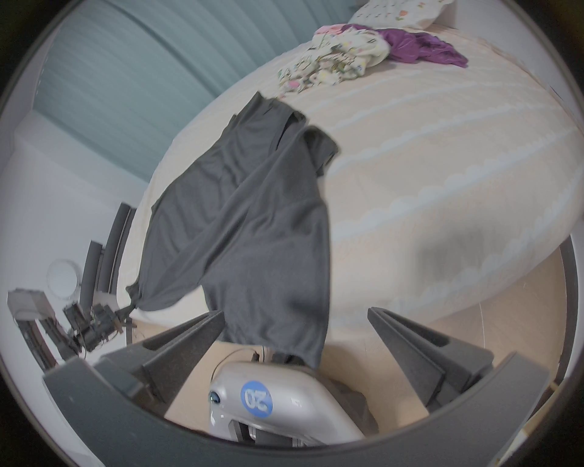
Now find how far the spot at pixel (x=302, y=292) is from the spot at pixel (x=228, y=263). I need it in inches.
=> 3.5
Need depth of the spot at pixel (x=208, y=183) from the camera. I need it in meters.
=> 0.290
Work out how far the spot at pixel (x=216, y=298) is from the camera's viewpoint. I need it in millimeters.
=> 176
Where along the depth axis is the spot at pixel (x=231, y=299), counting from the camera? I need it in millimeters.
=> 166
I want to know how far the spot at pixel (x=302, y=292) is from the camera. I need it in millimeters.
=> 136
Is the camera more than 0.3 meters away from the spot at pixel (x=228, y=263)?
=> No
